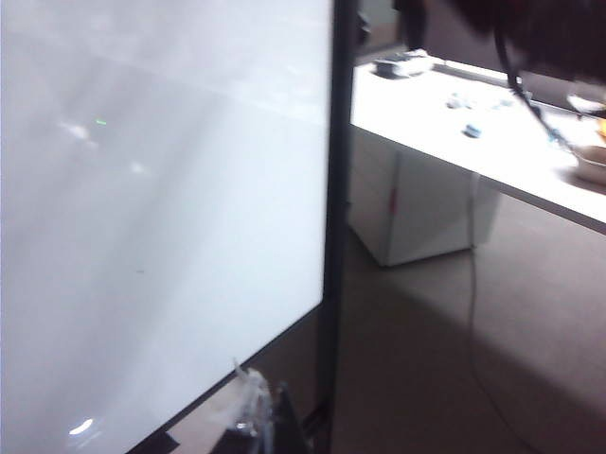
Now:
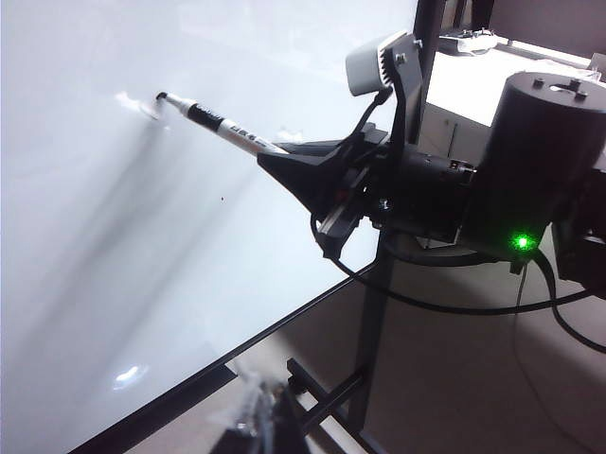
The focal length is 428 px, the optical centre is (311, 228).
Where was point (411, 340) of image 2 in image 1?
[373, 362]
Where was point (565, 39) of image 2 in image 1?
[495, 58]
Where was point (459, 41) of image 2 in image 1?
[393, 64]
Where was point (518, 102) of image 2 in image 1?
moved
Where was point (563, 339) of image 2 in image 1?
[519, 346]
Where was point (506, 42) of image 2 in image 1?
[442, 62]
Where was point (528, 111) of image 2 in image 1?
moved
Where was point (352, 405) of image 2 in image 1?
[316, 441]
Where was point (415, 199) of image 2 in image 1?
moved
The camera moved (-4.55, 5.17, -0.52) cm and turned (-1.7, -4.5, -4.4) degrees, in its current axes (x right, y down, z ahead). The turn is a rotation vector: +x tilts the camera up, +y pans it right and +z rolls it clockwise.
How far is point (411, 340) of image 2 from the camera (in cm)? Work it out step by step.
Match in image 1: (373, 362)
Lens distortion: small
Without the rotation = (373, 362) rotated by (1.7, 4.5, 4.4) degrees = (397, 356)
Disparity in y = 356 − 340 = 16 px
Pixels from centre = 356 − 228 = 128 px
Depth = (focal length × move down − pixels from centre × move ahead) ÷ disparity = (428 × 5.17 − 128 × (-0.52)) ÷ 16 = (2212.76 − (-66.56)) ÷ 16 = 2279.32 ÷ 16 = 142.5 cm
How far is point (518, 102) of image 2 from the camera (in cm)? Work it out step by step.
Match in image 1: it moved, so can't triangulate
Estimated depth ≈ 22.4 cm
